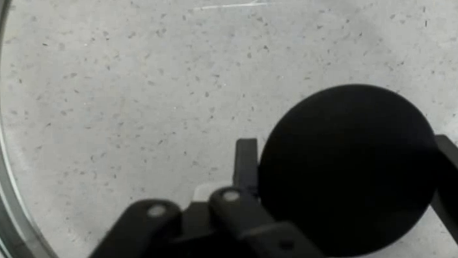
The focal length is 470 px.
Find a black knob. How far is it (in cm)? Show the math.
Pixel: (348, 111)
Endpoints: (282, 116), (421, 216)
Size in the image = sqrt((421 - 282)^2 + (216 - 116)^2) = 171 px
True size ≈ 5.5 cm
Depth = focal length * true size / size in the image = 470 * 5.5 / 171 = 15.1 cm
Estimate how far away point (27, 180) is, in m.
0.296
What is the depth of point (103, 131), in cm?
28.7
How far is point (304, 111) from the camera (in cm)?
14.8
